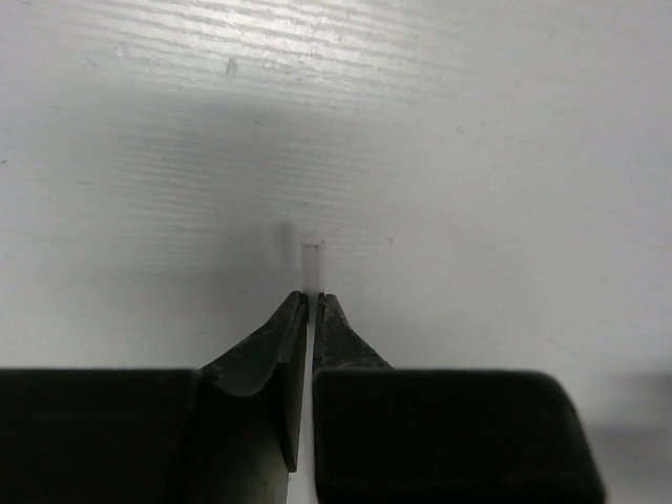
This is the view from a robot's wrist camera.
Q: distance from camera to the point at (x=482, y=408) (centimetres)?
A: 3.2 centimetres
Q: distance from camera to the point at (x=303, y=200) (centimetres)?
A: 16.2 centimetres
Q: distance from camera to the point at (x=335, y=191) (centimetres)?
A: 16.3 centimetres
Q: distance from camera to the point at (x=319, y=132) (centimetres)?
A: 15.4 centimetres
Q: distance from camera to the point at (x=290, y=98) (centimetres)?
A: 14.7 centimetres
